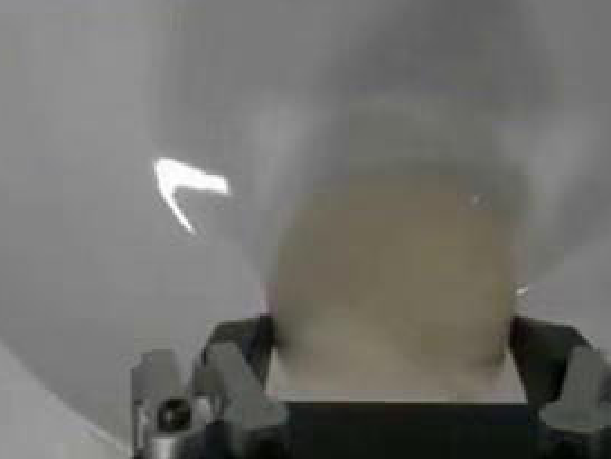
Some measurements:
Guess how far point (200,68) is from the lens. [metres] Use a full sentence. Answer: From the look of it, point (200,68) is 0.233 meters from the camera.
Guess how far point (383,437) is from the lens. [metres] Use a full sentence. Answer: From the look of it, point (383,437) is 0.160 meters from the camera.
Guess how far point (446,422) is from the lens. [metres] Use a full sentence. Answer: From the look of it, point (446,422) is 0.164 meters from the camera.
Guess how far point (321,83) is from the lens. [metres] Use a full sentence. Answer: From the look of it, point (321,83) is 0.233 meters from the camera.
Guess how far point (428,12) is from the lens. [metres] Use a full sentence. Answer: From the look of it, point (428,12) is 0.224 meters from the camera.
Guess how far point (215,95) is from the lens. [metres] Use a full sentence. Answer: From the look of it, point (215,95) is 0.235 meters from the camera.
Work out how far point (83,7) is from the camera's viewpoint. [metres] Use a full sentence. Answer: Along the camera's viewing axis, point (83,7) is 0.229 meters out.
